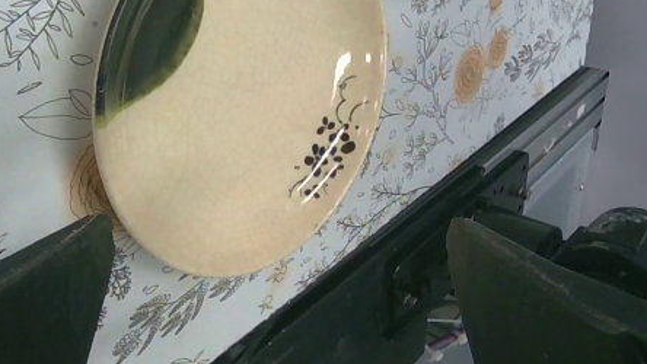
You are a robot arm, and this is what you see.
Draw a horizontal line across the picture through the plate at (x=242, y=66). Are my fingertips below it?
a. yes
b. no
a.

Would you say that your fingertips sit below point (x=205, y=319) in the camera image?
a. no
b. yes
a.

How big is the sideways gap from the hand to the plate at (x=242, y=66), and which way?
1.6 cm to the left

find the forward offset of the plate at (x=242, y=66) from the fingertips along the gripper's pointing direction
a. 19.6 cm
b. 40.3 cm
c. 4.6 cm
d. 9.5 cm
d.

